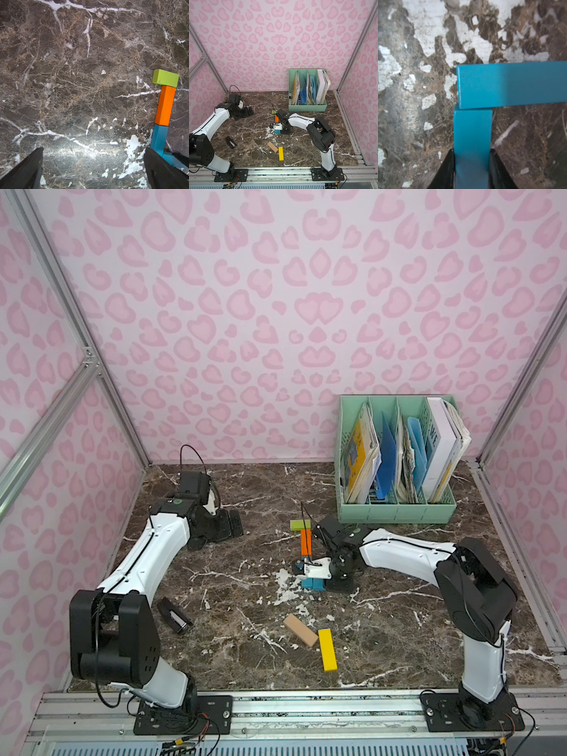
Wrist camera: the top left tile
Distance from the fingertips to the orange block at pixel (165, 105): 9.2 inches.
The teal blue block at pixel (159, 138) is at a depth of 10.1 inches.
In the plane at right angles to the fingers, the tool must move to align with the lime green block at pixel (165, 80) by 6.6 inches right and 0.1 inches up.
